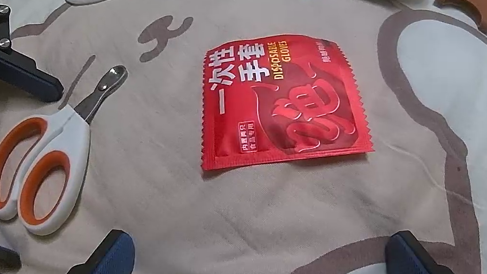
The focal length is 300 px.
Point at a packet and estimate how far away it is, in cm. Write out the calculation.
Location: (282, 98)
Endpoints: (203, 107), (357, 89)
Span in the image = √((357 − 203)² + (107 − 89)²) = 155 px
Actual span ≈ 6.9 cm
Distance from the camera = focal length × actual span / span in the image = 300 × 6.9 / 155 = 13.4 cm
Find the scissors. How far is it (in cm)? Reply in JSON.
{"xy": [62, 132], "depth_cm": 12.1}
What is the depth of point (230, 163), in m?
0.116
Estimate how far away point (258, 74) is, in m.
0.131
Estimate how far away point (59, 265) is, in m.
0.096
